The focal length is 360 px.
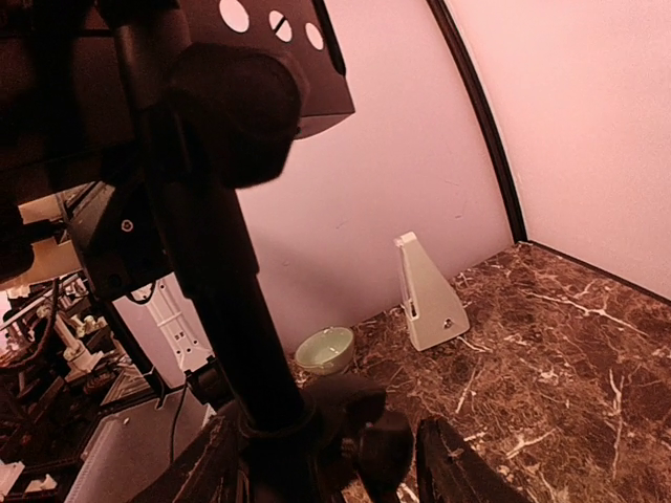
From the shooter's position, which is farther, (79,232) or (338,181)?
(338,181)

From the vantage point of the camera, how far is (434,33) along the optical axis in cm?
70.8

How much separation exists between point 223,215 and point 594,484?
0.431m

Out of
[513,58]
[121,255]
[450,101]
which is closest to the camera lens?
[121,255]

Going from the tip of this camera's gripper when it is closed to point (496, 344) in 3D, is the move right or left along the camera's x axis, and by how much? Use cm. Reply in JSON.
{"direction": "right", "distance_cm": 28.1}

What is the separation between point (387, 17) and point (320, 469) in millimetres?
853

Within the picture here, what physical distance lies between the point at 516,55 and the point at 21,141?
2.484 ft

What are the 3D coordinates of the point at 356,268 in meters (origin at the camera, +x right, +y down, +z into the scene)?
(0.071, 0.037, 0.819)

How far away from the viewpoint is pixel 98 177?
0.408 feet

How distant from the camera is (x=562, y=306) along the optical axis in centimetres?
52.8

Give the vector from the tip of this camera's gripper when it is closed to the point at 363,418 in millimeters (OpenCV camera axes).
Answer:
(11, 0, 11)

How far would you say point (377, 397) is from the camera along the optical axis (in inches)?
4.46

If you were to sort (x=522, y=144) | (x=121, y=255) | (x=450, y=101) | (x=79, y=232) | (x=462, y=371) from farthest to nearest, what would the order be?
(x=450, y=101), (x=522, y=144), (x=462, y=371), (x=121, y=255), (x=79, y=232)

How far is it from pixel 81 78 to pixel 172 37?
0.139ft

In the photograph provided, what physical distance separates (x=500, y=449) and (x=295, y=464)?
39.1 centimetres

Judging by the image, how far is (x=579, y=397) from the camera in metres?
0.359

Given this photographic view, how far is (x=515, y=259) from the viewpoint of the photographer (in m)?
0.743

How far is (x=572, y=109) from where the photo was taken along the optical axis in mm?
490

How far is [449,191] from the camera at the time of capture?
0.807 metres

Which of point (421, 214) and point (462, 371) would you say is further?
point (421, 214)

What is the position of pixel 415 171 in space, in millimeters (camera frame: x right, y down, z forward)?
(203, -184, 784)

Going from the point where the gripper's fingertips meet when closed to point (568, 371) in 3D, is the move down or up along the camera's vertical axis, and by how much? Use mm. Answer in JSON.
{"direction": "down", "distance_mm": 115}

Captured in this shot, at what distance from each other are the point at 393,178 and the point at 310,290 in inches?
12.40

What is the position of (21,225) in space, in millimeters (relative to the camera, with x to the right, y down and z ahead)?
(-145, -13, 128)

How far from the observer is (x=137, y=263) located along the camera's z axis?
0.178 meters

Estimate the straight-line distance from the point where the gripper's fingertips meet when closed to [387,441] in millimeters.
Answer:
18

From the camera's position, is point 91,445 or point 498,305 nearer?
point 498,305
